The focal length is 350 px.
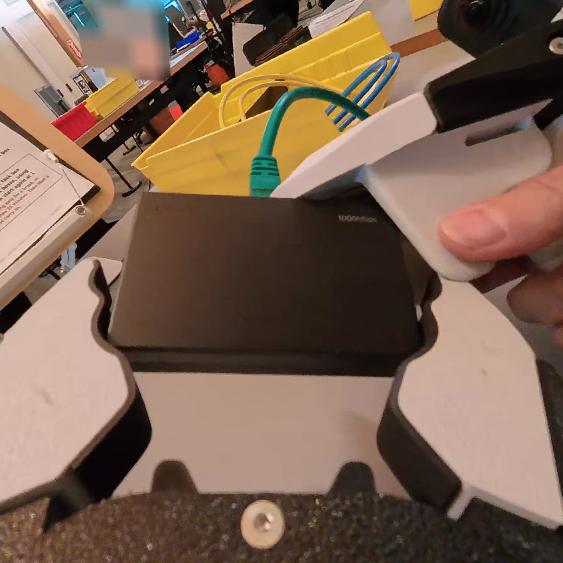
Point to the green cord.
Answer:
(266, 173)

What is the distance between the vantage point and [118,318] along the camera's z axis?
3.49 inches

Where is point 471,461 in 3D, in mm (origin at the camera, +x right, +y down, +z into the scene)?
(32, 31, 62)

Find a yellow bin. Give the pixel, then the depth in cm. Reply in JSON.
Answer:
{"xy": [209, 154], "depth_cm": 40.1}

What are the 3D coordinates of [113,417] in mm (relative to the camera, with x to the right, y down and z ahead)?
(-33, 26, 66)

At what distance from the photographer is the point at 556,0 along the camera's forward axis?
5.91 inches

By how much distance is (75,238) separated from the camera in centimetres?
42.2

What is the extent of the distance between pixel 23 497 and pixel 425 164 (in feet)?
0.408

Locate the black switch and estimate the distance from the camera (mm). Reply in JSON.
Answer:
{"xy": [263, 272], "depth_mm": 99}

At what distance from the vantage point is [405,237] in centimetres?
11.3

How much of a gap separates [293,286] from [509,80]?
0.281ft

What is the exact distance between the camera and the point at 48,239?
0.384 meters

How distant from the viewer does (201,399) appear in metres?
0.263

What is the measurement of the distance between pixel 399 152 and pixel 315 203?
0.096ft

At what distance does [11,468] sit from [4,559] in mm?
14

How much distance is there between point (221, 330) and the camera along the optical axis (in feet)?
0.295

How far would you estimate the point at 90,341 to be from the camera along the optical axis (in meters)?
0.082
